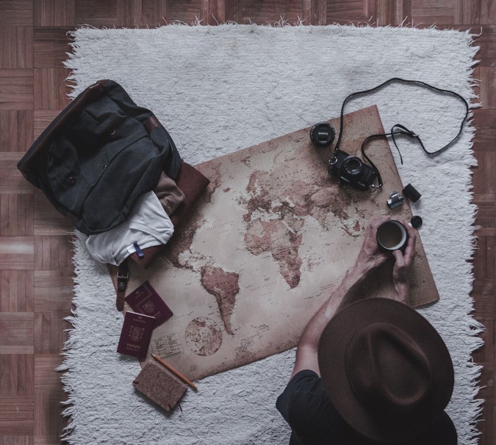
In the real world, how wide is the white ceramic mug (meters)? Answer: 0.09m
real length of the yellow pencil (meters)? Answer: 0.16m
